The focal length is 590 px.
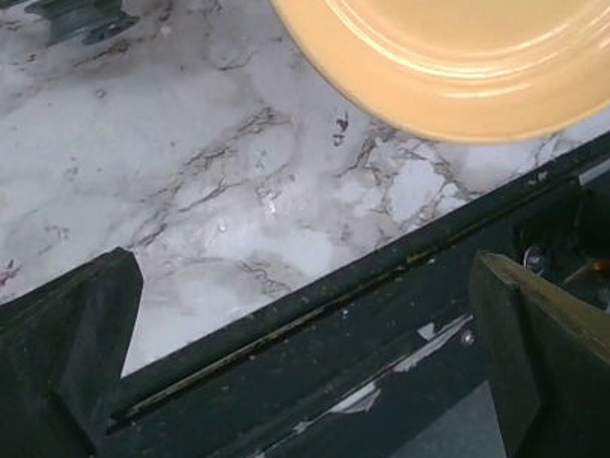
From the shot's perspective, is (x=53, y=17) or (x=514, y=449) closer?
(x=514, y=449)

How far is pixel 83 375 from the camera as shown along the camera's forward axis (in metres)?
0.122

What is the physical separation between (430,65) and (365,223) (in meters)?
0.222

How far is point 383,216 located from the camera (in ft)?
1.402

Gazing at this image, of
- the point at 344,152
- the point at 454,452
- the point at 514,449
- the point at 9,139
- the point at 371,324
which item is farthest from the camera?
the point at 454,452

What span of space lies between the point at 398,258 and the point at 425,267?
0.029m

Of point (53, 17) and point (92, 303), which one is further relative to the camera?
point (53, 17)

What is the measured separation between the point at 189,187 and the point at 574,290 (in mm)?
400

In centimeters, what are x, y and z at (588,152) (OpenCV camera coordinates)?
(28.0, -7.5, 56.6)

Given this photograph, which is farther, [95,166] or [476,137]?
[95,166]

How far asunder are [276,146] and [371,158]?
78 millimetres

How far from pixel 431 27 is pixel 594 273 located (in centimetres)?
46.2

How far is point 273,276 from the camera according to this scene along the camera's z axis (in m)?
0.381

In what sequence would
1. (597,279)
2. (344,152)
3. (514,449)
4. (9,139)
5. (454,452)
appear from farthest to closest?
(597,279) > (454,452) > (344,152) > (9,139) > (514,449)

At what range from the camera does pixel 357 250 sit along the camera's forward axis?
0.417m

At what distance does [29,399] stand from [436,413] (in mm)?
414

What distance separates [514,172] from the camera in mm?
503

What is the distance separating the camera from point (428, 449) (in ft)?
1.536

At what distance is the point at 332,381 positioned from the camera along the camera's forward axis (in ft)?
1.358

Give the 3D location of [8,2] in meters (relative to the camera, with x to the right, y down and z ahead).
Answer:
(-0.116, -0.088, 0.228)

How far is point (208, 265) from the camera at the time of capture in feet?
1.167

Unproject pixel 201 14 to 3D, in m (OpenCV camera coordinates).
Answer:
(-0.060, -0.125, 0.338)

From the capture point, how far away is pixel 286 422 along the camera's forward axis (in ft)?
1.299
